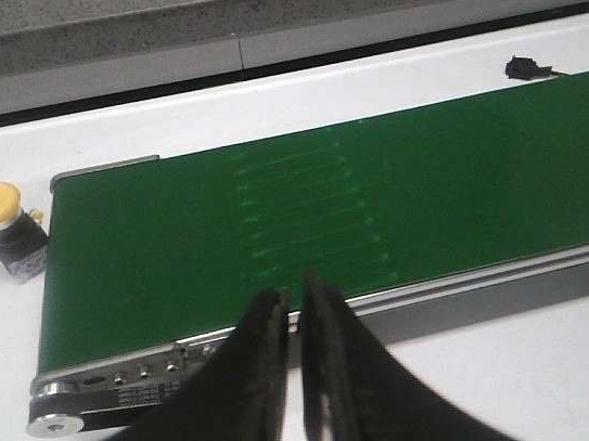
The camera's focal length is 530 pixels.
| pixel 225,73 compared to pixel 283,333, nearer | Pixel 283,333 |
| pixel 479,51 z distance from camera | 56.6 centimetres |
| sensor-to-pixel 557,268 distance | 33.1 centimetres |
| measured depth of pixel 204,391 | 7.3 centimetres |
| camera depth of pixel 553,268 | 33.1 centimetres |
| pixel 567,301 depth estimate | 37.5 centimetres |
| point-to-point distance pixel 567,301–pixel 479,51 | 30.4 centimetres |
